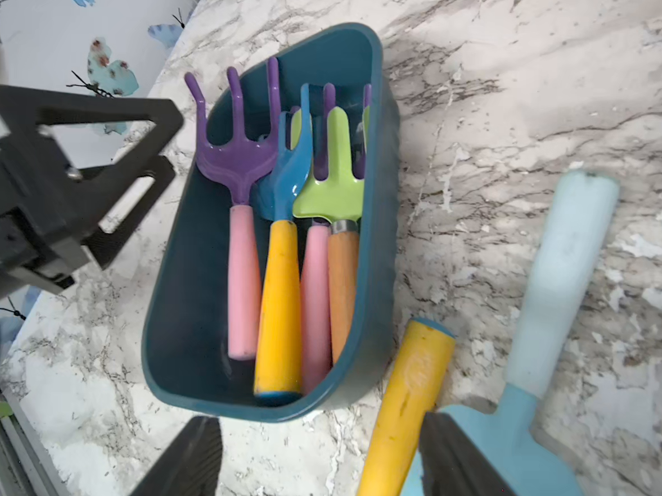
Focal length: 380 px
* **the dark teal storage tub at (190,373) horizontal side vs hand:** left
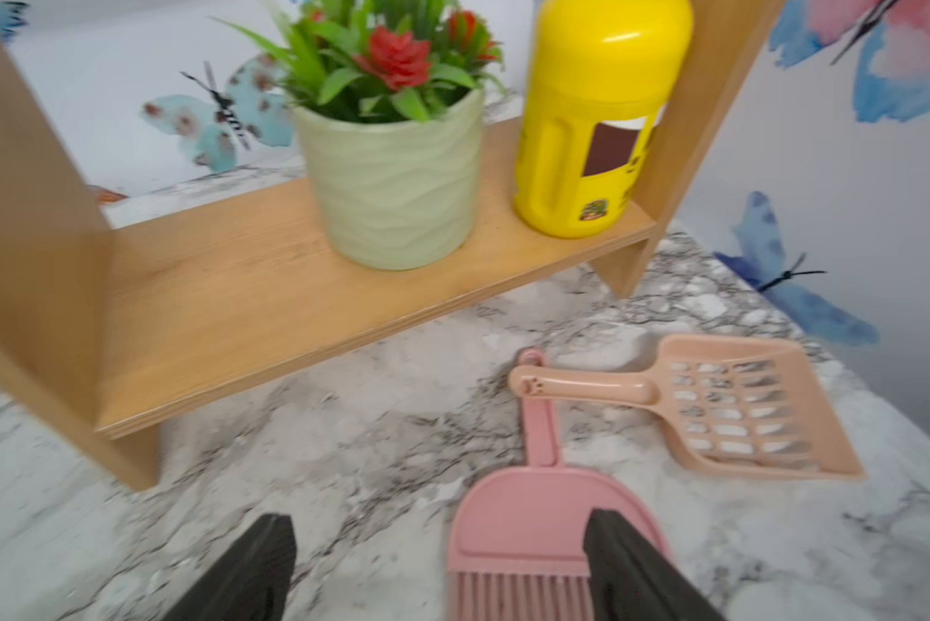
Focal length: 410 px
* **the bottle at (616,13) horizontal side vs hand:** right
